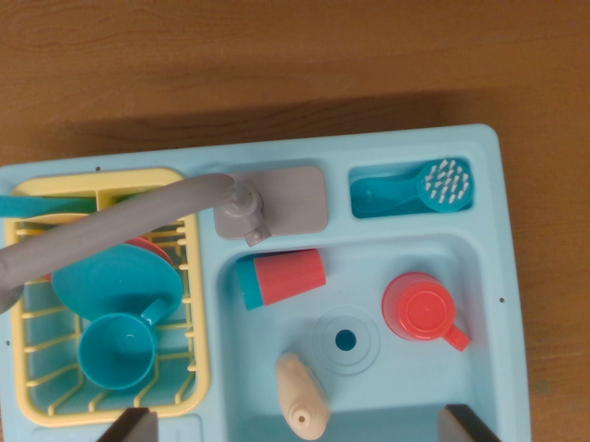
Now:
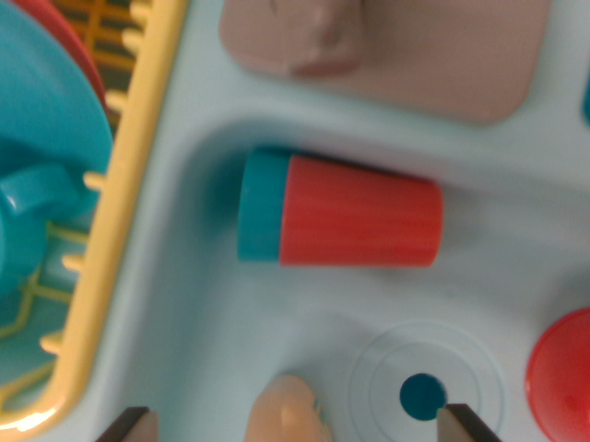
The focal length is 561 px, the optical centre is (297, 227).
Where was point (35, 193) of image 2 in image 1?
[155, 313]
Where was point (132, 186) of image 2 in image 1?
[201, 297]
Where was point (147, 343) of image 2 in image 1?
[224, 355]
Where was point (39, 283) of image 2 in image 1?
[159, 354]
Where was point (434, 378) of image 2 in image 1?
[347, 330]
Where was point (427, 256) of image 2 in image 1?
[322, 280]
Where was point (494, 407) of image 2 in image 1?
[376, 332]
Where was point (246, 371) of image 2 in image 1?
[265, 358]
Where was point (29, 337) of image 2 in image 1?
[164, 378]
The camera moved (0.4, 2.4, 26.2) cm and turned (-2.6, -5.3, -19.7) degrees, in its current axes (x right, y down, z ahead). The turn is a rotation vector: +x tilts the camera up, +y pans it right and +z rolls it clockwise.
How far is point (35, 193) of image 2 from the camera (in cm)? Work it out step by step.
In image 1: (155, 313)
Lens distortion: small
Corrected for the turn = (155, 313) rotated by (2.6, 5.3, 19.7) degrees = (193, 243)
Shift in x = 193 - 35 = 158 px
Pixels from centre = 193 - 297 = -104 px
Depth = (focal length · move right - pixels from centre · move ahead) / shift = (561 · 0.4 - (-104) · 26.2) / 158 = (224.4 - (-2724.8)) / 158 = 2949.2 / 158 = 18.7 cm
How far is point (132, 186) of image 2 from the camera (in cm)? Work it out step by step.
In image 1: (201, 297)
Lens distortion: small
Corrected for the turn = (201, 297) rotated by (2.6, 5.3, 19.7) degrees = (240, 244)
Shift in x = 240 - 132 = 108 px
Pixels from centre = 240 - 297 = -57 px
Depth = (focal length · move right - pixels from centre · move ahead) / shift = (561 · 0.4 - (-57) · 26.2) / 108 = (224.4 - (-1493.4)) / 108 = 1717.8 / 108 = 15.9 cm
